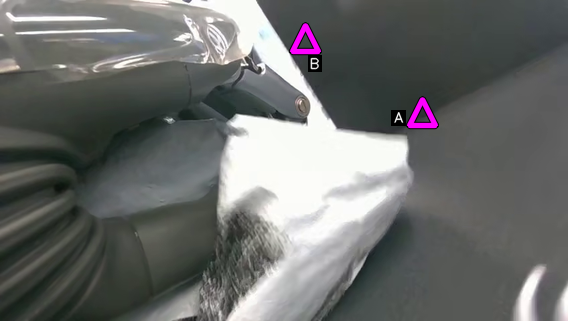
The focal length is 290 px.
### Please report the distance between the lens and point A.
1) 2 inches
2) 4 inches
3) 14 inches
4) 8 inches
4)

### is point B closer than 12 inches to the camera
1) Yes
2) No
1)

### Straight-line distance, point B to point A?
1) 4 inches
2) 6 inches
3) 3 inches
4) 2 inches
1)

